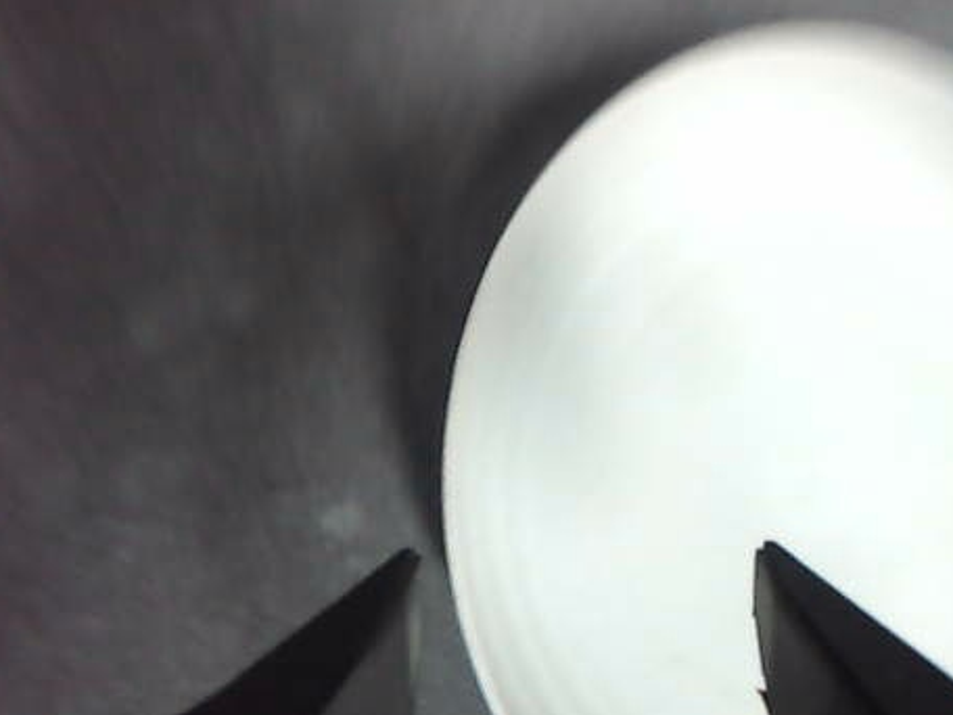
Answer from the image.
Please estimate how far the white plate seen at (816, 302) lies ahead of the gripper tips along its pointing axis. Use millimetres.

140 mm.

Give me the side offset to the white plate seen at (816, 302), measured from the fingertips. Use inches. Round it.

2 in to the right.

